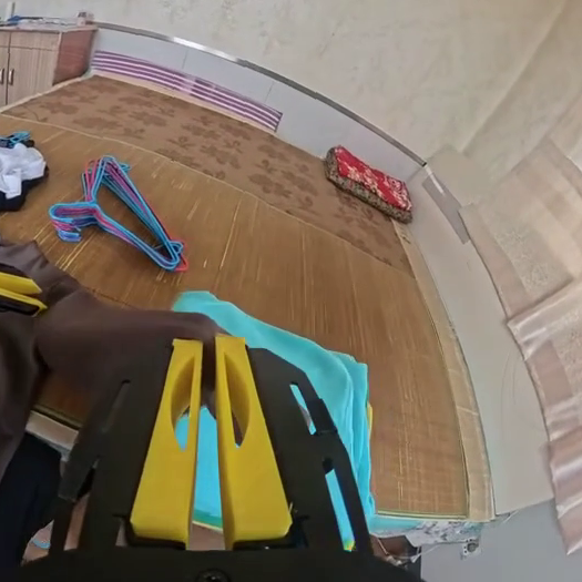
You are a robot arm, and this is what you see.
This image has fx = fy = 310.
How much distance separates the camera from the spot at [200, 124] in centimetres?
approximately 159.9 centimeters
How much distance separates the camera from the spot at [313, 478] in centimetres?
approximately 6.6 centimeters
How much distance separates the camera from the spot at [376, 383] in centimetres?
approximately 88.7 centimeters
